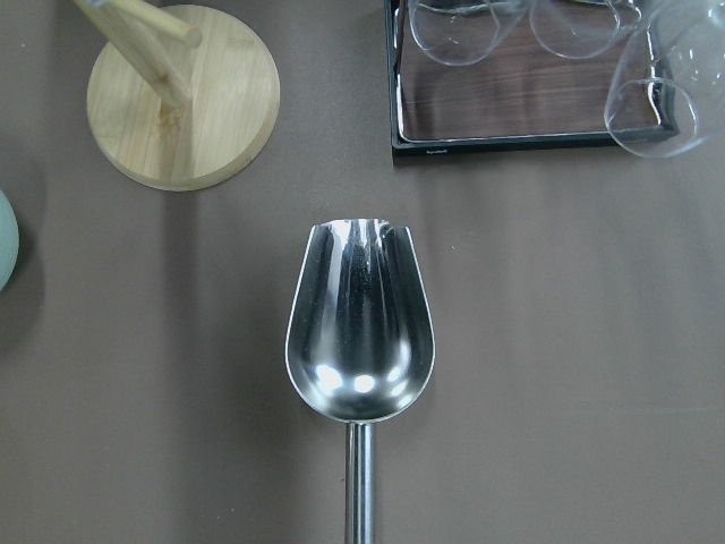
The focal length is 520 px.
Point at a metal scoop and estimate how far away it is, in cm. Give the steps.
Location: (360, 350)
Opposite edges: (291, 381), (427, 381)
Size in pixels = 427 - 291 = 136 px
True size ≈ 8.7 cm
Depth = focal length * true size / size in pixels = 520 * 8.7 / 136 = 33.3 cm
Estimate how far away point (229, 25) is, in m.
0.41
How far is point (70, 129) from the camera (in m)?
0.42
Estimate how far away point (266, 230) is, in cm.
39.8
